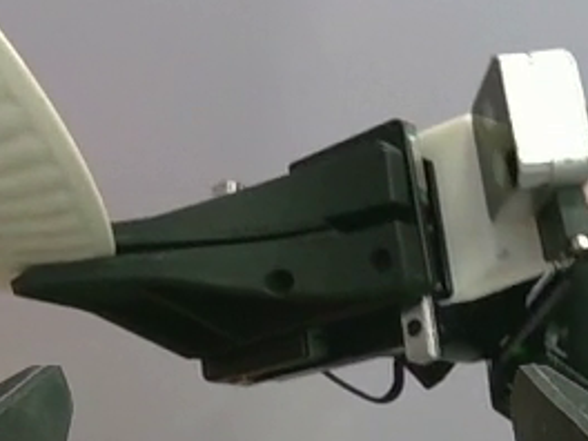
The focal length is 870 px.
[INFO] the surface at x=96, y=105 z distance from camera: 67.9 cm
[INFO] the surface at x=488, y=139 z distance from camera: 27.3 cm
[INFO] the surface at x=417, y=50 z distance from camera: 64.6 cm
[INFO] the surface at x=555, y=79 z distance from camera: 25.5 cm
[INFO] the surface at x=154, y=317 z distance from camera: 29.6 cm
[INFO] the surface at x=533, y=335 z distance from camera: 34.9 cm
